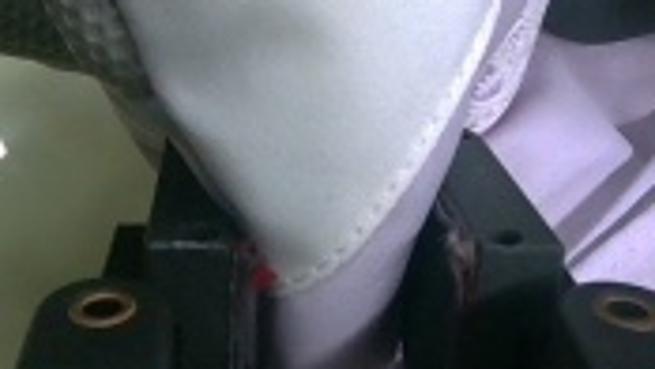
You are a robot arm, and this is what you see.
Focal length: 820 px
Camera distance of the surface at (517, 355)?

I'd estimate 7.5 centimetres.

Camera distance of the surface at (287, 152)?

I'd estimate 7.5 centimetres.

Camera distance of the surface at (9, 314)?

I'd estimate 20.8 centimetres.

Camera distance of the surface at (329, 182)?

I'd estimate 7.6 centimetres.

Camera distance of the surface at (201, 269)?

I'd estimate 7.4 centimetres.

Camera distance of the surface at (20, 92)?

I'd estimate 22.3 centimetres.

